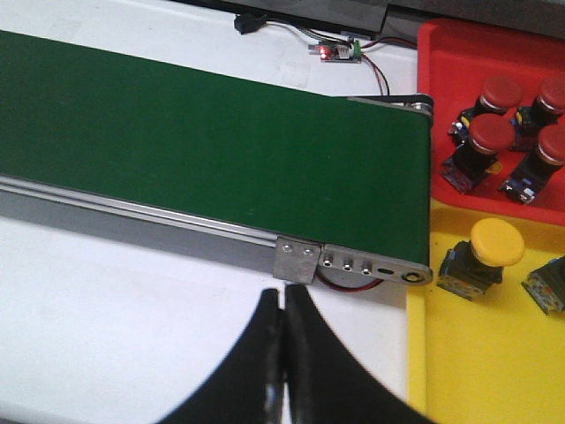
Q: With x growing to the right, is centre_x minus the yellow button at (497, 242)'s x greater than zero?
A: No
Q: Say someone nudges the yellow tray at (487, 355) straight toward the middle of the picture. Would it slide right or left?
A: Left
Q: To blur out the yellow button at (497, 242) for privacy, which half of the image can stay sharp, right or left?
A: Left
